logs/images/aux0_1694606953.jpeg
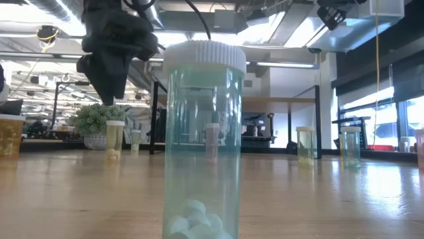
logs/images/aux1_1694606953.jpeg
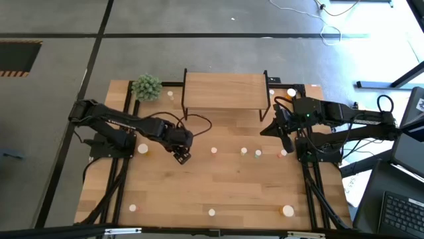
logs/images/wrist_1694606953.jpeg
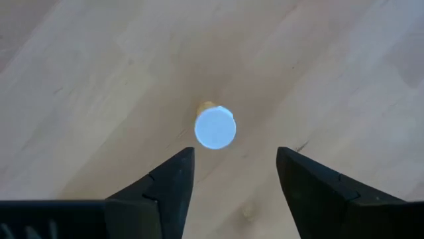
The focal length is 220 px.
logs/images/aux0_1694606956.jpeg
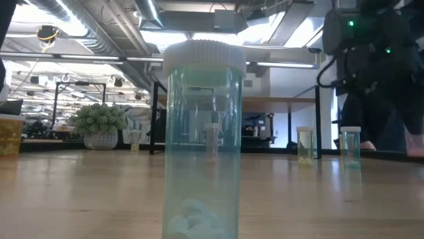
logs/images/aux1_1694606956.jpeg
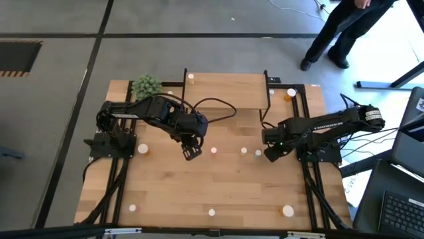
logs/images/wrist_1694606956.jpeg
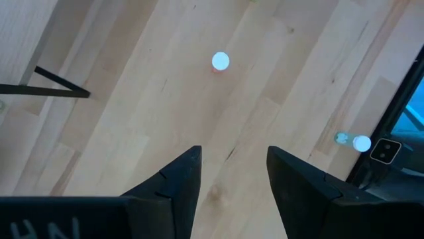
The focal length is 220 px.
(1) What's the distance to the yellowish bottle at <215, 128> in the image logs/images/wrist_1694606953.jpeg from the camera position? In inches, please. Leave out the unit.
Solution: 5.7
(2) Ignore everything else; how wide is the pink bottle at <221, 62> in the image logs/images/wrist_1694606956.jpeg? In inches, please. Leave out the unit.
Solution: 1.1
